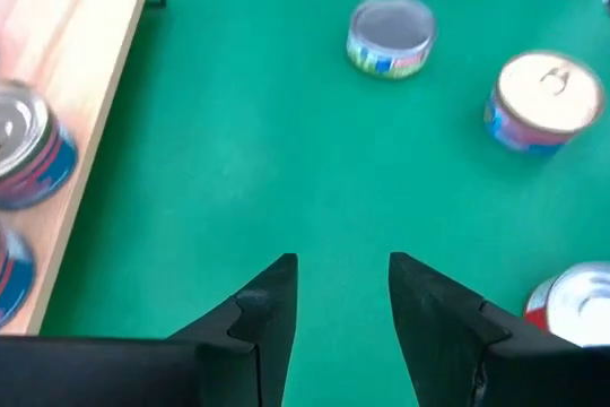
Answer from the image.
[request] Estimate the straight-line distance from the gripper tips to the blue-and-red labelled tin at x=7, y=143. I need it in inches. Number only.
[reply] 9.4
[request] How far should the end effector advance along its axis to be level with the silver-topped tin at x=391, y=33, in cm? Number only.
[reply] 28.8
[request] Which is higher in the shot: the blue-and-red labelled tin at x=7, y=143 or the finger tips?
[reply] the blue-and-red labelled tin at x=7, y=143
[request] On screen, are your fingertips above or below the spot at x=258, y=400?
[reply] above
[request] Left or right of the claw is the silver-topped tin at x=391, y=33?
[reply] right
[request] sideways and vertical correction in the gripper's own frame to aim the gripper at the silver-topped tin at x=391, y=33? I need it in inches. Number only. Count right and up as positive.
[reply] 2.8, 3.6
